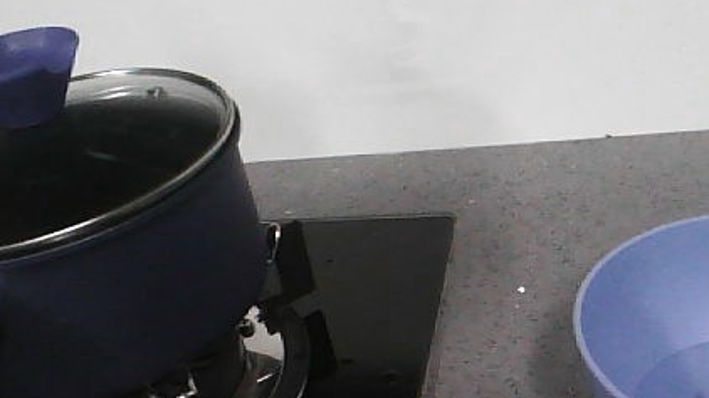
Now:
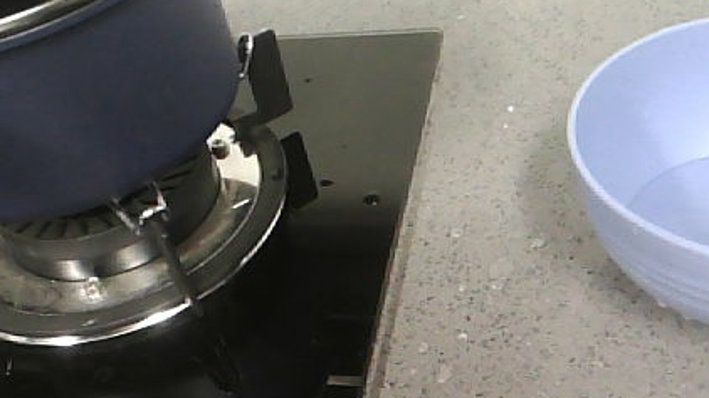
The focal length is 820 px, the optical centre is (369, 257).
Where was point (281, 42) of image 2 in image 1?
[305, 228]
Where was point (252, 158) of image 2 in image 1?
[277, 335]
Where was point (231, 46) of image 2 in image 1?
[261, 238]
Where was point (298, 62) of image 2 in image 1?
[320, 244]
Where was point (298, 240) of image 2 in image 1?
out of view
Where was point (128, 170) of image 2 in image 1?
[163, 357]
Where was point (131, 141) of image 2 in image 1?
[168, 331]
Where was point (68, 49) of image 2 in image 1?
[117, 253]
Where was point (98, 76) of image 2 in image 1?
[142, 275]
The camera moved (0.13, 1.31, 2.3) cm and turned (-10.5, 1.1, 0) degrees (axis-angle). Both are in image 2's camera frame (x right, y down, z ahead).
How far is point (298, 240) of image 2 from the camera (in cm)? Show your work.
In image 1: out of view, so can't triangulate
Depth ≈ 39.6 cm
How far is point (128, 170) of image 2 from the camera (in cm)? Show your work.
In image 1: (163, 357)
Lens distortion: small
Without the rotation = (163, 357) rotated by (10.5, -1.1, 0) degrees = (147, 206)
Shift in y = 206 - 170 = 36 px
Pixels from centre = 206 - 257 = -51 px
Depth = (focal length · move down - pixels from centre · move ahead) / shift = (820 · 1.31 - (-51) · 2.3) / 36 = (1074.2 - (-117.3)) / 36 = 1191.5 / 36 = 33.1 cm
